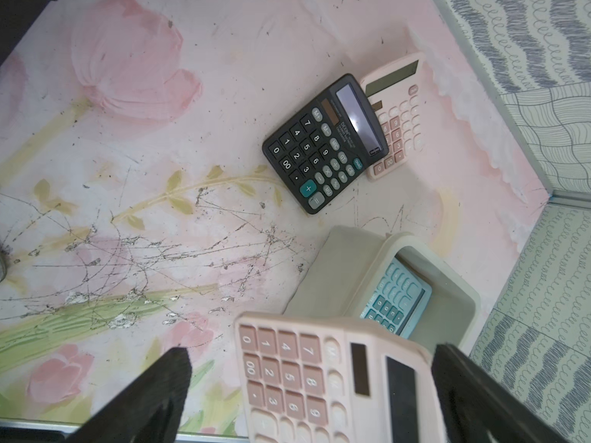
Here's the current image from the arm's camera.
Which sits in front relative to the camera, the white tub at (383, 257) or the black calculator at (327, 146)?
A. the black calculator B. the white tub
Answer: B
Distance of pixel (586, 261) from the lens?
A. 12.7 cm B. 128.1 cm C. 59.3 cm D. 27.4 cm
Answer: C
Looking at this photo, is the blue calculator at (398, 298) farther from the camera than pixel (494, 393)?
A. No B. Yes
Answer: B
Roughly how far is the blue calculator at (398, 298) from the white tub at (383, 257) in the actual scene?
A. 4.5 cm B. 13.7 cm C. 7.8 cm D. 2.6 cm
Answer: B
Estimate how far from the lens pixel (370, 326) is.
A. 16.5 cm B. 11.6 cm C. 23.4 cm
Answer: A
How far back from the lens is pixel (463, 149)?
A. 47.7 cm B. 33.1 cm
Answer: A
